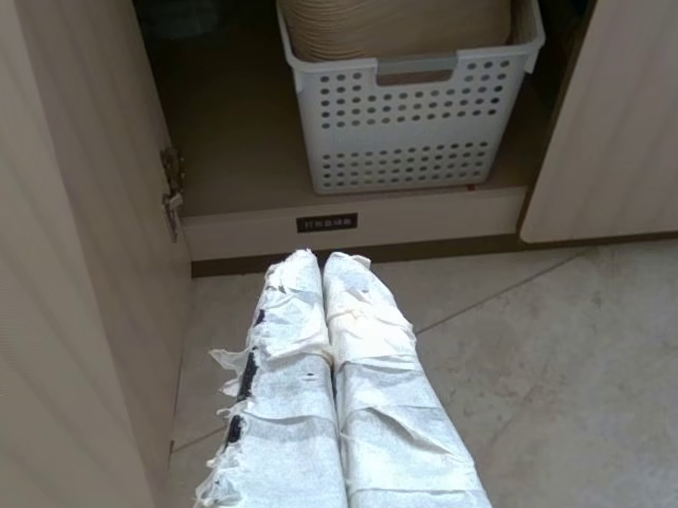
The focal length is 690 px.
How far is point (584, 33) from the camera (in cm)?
59.1
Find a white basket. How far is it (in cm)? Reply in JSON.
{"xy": [401, 134], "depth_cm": 78.2}
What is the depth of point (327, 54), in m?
0.718
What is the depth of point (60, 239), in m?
0.450
